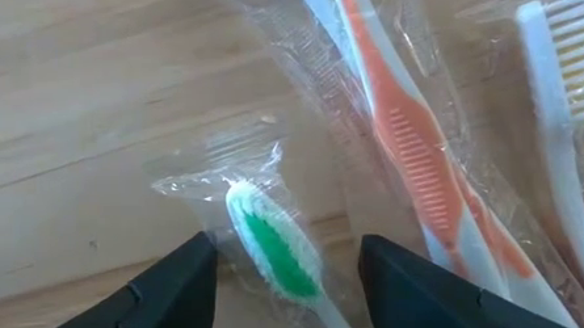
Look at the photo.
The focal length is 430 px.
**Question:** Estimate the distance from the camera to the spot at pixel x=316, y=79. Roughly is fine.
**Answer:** About 10 cm.

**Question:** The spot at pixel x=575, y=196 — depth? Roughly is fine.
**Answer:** About 11 cm.

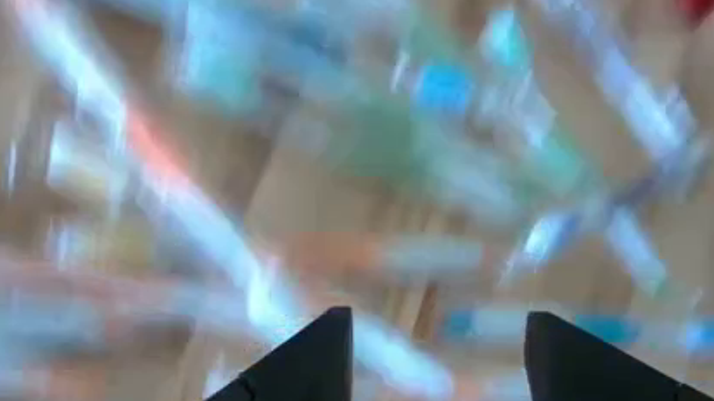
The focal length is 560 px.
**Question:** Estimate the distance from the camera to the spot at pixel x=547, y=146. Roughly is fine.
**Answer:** About 30 cm.

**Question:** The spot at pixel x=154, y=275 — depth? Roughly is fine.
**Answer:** About 20 cm.

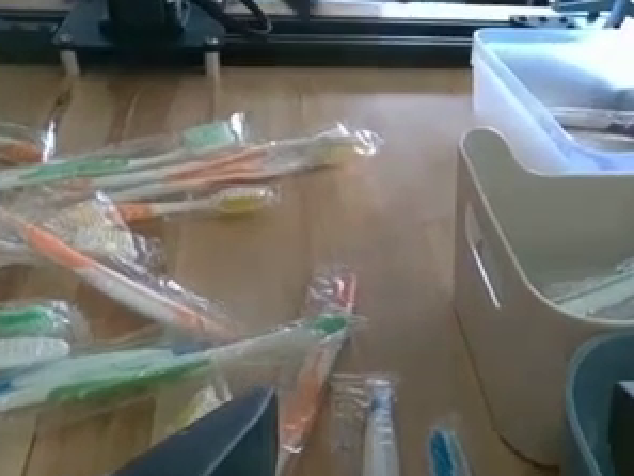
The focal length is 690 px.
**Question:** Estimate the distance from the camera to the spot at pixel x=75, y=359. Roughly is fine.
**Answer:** About 29 cm.

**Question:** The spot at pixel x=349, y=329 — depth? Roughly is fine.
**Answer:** About 30 cm.

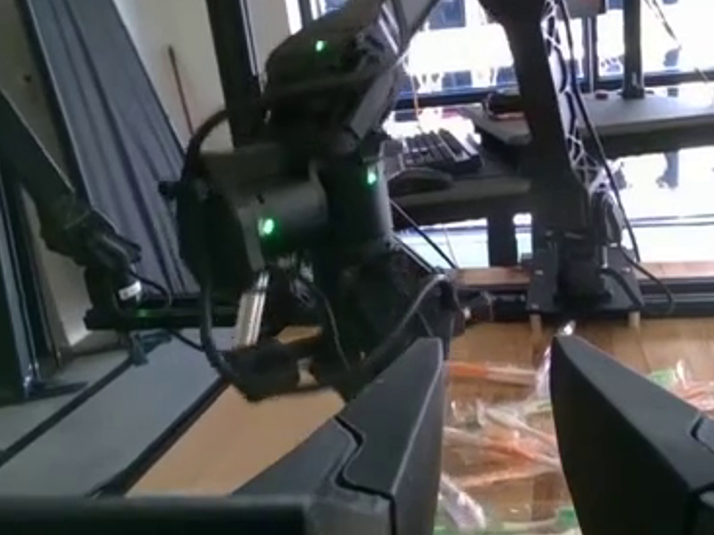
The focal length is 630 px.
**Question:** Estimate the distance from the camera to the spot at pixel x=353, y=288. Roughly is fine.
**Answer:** About 39 cm.

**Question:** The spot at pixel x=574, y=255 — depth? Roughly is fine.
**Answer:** About 67 cm.

